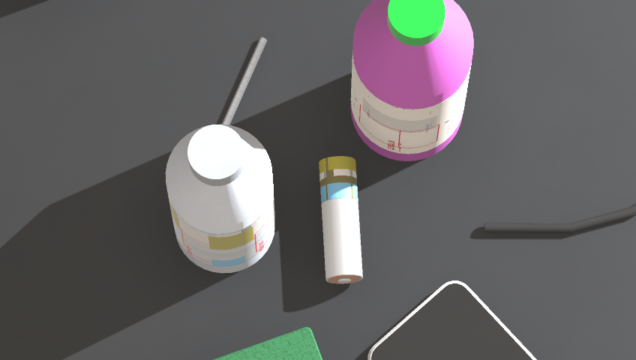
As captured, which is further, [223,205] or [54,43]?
[54,43]

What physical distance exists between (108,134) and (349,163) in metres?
0.142

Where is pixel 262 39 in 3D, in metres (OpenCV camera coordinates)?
(-0.032, -0.082, 1.640)

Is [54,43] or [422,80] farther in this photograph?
[54,43]

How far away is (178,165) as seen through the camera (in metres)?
1.504

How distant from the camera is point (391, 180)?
162.1 centimetres

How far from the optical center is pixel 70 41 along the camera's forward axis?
1.644 metres

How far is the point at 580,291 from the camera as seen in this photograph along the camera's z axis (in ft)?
5.258

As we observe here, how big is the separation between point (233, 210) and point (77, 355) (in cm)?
15.3

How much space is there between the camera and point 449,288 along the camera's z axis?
1.595 metres

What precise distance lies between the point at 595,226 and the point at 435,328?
0.363 ft

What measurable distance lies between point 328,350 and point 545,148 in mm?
173

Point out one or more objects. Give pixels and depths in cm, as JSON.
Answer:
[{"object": "battery", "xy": [340, 220], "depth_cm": 159.2}]

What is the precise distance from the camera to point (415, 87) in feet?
4.942

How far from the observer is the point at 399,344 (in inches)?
62.42

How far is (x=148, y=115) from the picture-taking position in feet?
5.353

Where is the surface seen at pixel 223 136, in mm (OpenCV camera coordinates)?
(-50, -23, 1477)
